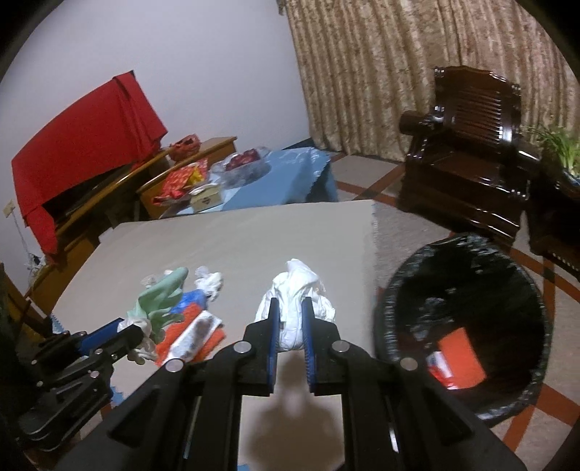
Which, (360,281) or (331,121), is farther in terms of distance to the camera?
(331,121)

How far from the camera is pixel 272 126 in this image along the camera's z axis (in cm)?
216.7

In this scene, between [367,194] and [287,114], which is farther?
[287,114]

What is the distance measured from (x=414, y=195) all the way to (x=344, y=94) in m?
1.434

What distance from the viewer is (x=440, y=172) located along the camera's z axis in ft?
3.145

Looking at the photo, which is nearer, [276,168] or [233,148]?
[276,168]

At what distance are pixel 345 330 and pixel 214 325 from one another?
22.1cm

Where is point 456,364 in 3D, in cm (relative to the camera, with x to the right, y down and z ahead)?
(31.6, 22.3, 29.0)

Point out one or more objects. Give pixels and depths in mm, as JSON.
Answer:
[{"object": "white wad", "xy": [295, 301], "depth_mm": 119}]

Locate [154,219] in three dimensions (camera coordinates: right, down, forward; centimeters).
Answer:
(-93.0, -19.2, 131.7)

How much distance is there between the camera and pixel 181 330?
0.345 meters

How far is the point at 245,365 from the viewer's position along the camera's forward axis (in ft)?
0.237

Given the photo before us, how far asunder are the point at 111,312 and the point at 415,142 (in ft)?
5.273

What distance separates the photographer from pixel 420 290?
0.368 metres

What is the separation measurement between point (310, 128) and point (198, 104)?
4.672 ft

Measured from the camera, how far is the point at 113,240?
86.2 centimetres

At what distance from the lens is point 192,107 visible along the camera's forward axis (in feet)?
5.046

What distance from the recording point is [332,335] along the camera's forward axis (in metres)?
0.088
